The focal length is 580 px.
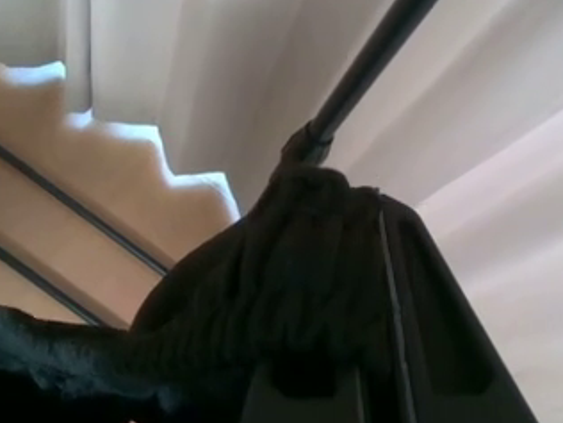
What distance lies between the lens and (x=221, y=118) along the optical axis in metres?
1.075

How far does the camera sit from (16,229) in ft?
3.677

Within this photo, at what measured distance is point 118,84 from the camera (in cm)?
115.0

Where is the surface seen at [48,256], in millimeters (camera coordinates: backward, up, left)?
(-1122, -87, 443)

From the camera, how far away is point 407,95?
0.763m

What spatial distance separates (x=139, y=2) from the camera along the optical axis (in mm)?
914

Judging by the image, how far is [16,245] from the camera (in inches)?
43.69

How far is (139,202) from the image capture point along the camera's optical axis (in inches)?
47.83

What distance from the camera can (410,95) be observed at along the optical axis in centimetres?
75.9

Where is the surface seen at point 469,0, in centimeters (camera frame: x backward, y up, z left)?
(-60.3, 22.0, -19.8)

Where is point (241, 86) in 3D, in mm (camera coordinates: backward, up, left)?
(-966, 204, 64)

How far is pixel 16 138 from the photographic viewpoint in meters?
1.180
